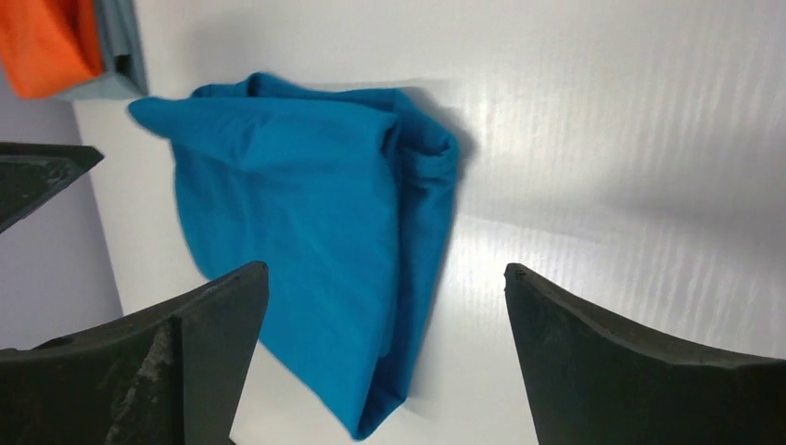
(1) Work out how far left or right the fabric at x=315, y=171 is from the claw. Use centimetres. Round it.
Solution: 4 centimeters left
(2) Please report the distance between the lens and the fabric at x=315, y=171. Use centimetres. Round it.
Solution: Approx. 24 centimeters
